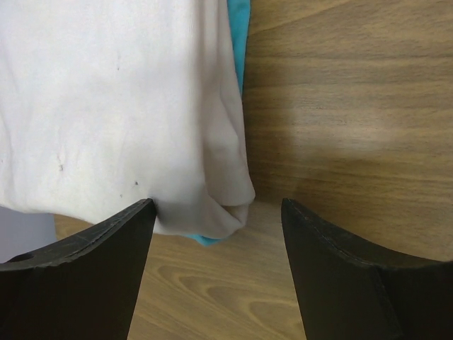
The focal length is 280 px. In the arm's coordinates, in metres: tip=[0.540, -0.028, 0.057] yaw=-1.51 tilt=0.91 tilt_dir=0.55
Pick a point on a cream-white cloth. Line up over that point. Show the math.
Cream-white cloth: at (122, 105)
Spot straight below the gripper: (217, 204)
Error right in the picture ≈ -0.054 m
Error up in the picture ≈ 0.054 m
Picture right, in the arm's axes = (cos(yaw), sin(yaw)) = (cos(-1.51), sin(-1.51)) = (0.061, -0.998)
Picture up, in the arm's axes = (-sin(yaw), cos(yaw)) = (0.998, 0.061)
Move = error right × picture right + error up × picture up = -0.054 × (0.061, -0.998) + 0.054 × (0.998, 0.061) = (0.051, 0.057) m
New position = tip + move = (0.540, -0.028) + (0.051, 0.057) = (0.591, 0.029) m
Length of the move = √(0.051² + 0.057²) = 0.076 m
Lined up already (within 0.02 m)? 0.076 ≥ 0.02, so no
